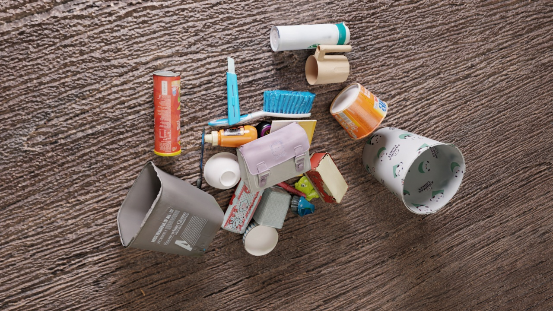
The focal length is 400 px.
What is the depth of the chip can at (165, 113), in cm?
103.8
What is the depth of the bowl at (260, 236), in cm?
127.8
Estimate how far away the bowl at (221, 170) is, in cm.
116.2
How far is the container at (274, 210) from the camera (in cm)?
124.4
